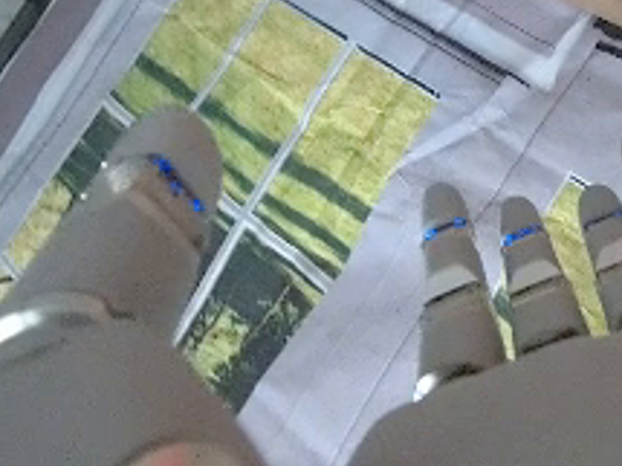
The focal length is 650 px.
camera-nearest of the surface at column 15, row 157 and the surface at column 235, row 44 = The surface at column 235, row 44.
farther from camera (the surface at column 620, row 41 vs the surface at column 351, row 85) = The surface at column 351, row 85.
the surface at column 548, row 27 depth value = 22.0 inches.
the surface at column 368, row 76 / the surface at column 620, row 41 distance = 9.9 inches.
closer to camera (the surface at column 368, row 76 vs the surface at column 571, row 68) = The surface at column 571, row 68.
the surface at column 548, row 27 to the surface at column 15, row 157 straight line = 25.7 inches.
